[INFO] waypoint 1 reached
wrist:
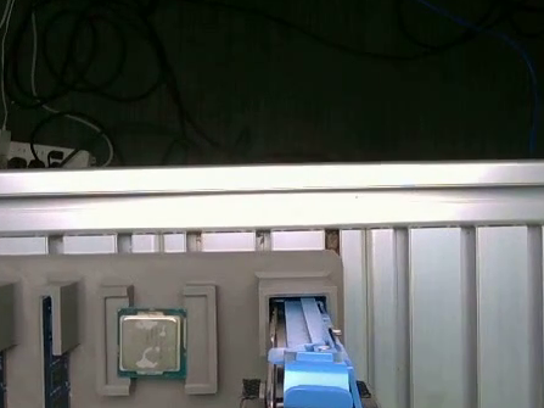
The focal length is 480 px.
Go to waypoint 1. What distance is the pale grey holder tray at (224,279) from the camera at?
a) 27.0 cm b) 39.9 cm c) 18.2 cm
a)
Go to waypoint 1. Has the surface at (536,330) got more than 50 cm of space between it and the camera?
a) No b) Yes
a)
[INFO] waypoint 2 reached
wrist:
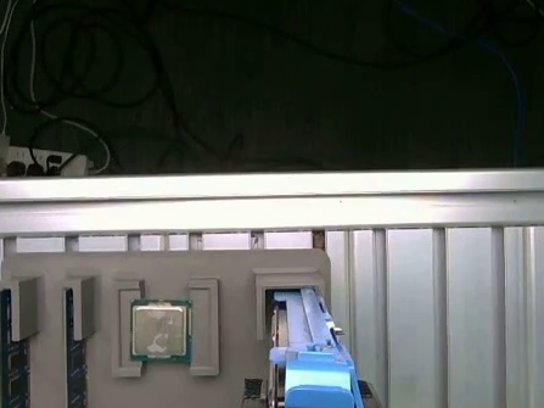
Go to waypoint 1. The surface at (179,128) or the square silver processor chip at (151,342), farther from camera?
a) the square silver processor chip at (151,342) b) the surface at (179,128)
b)
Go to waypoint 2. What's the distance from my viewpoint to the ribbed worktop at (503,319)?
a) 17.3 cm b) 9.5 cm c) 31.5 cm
c)
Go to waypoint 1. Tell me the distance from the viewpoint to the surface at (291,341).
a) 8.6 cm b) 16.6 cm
b)
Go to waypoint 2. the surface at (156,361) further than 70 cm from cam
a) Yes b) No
b)
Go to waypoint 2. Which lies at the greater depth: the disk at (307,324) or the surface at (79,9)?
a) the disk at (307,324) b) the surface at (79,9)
b)
